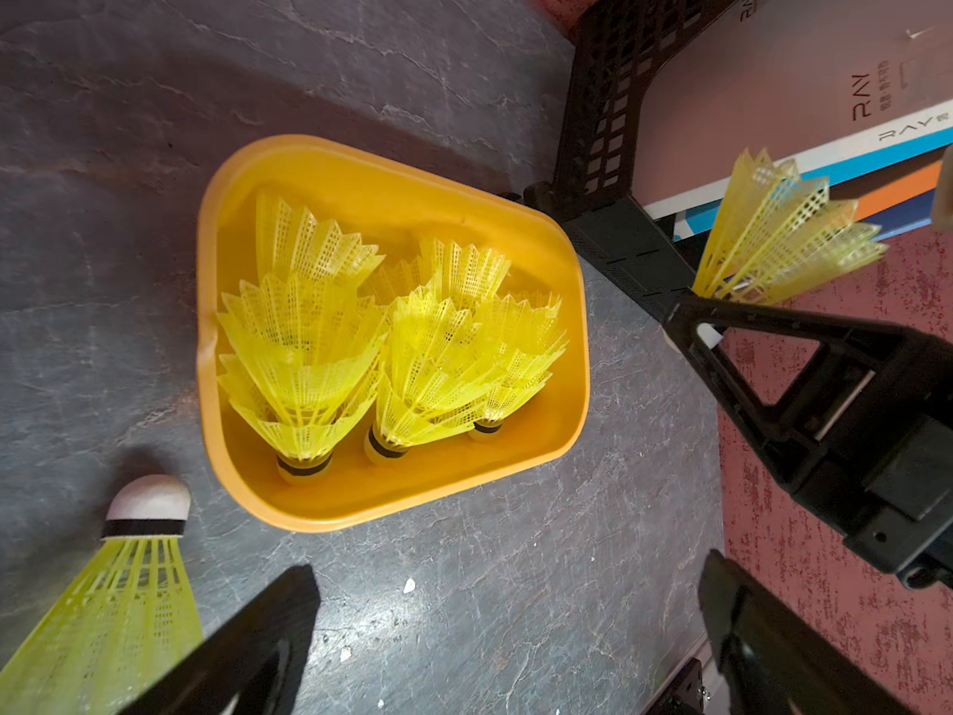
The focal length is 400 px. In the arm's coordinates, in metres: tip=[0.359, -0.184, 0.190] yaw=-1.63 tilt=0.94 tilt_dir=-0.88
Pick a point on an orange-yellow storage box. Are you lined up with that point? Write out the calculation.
Orange-yellow storage box: at (376, 166)
Where the gripper would land if it went straight down: (317, 498)
Offset right in the image ≈ 0.014 m
Offset up in the image ≈ 0.148 m
Image right, in the arm's axes = (cos(yaw), sin(yaw)) = (cos(-1.63), sin(-1.63)) = (-0.059, -0.998)
Image up, in the arm's axes = (-sin(yaw), cos(yaw)) = (0.998, -0.059)
Move = offset right × image right + offset up × image up = 0.014 × (-0.059, -0.998) + 0.148 × (0.998, -0.059) = (0.147, -0.023) m
New position = tip + move = (0.359, -0.184) + (0.147, -0.023) = (0.506, -0.207) m
Length of the move = √(0.147² + (-0.023)²) = 0.149 m
Lined up (within 0.02 m)? 0.149 ≥ 0.02, so no
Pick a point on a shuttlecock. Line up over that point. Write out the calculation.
Shuttlecock: at (772, 230)
Where the gripper would land if it went straight down: (317, 498)
Offset right in the image ≈ 0.110 m
Offset up in the image ≈ 0.103 m
Image right, in the arm's axes = (cos(yaw), sin(yaw)) = (cos(-1.63), sin(-1.63)) = (-0.059, -0.998)
Image up, in the arm's axes = (-sin(yaw), cos(yaw)) = (0.998, -0.059)
Move = offset right × image right + offset up × image up = 0.110 × (-0.059, -0.998) + 0.103 × (0.998, -0.059) = (0.096, -0.116) m
New position = tip + move = (0.359, -0.184) + (0.096, -0.116) = (0.455, -0.300) m
Length of the move = √(0.096² + (-0.116)²) = 0.151 m
Lined up to begin with (within 0.02 m)? 0.151 ≥ 0.02, so no
